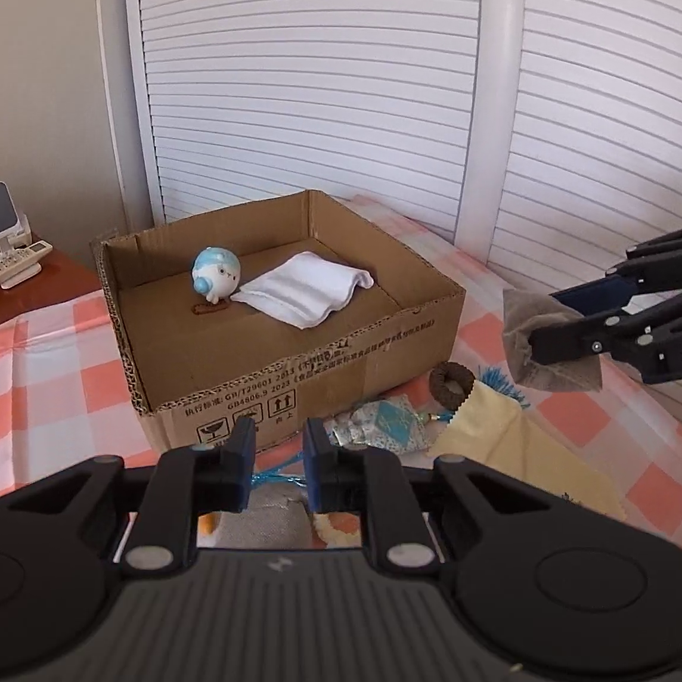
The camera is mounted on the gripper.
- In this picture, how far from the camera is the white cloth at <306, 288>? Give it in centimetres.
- 42 cm
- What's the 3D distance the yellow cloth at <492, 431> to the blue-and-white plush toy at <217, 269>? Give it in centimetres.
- 27 cm
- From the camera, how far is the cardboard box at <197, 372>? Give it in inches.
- 14 in
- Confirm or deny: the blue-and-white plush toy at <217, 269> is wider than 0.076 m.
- No
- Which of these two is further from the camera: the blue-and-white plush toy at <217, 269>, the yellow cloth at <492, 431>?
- The blue-and-white plush toy
